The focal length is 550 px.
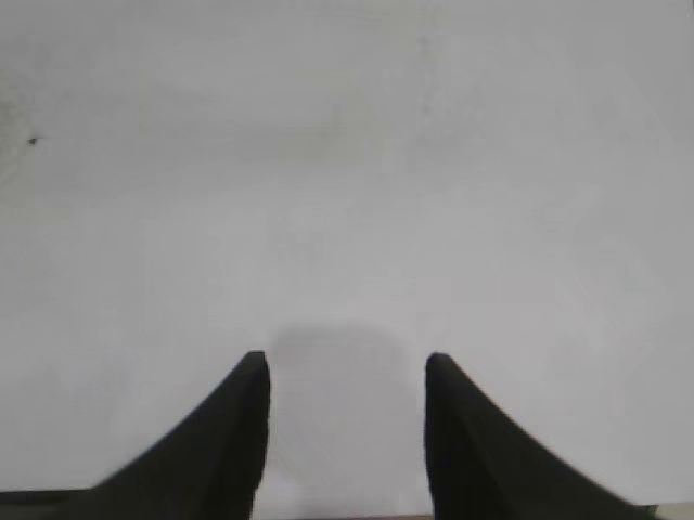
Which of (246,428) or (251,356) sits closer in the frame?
(246,428)

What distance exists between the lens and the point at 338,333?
0.36 meters

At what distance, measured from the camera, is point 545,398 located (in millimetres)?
355

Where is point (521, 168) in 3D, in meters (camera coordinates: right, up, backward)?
(0.119, 0.056, -0.390)

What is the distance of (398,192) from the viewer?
38.2 centimetres

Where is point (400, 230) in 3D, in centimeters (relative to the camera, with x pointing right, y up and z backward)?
(3.4, 1.2, -37.7)

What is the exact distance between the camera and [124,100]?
0.38m

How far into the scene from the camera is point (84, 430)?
1.116 feet

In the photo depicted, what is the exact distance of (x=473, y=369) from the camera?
1.174 ft

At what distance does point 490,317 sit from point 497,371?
0.112ft

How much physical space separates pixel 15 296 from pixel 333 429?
0.22m

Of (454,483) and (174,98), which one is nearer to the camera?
(454,483)

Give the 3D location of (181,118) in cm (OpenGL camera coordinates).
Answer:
(-11.5, 8.8, -38.0)

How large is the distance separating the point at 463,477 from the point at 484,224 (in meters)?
0.30

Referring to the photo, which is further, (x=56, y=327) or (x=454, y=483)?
(x=56, y=327)

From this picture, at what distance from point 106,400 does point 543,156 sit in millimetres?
330

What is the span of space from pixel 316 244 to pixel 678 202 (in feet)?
0.83

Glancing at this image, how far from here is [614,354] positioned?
0.36 metres

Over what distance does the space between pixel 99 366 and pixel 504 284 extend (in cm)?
26.5

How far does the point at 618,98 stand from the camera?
15.95 inches

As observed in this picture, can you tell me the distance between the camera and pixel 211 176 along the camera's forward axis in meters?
0.37
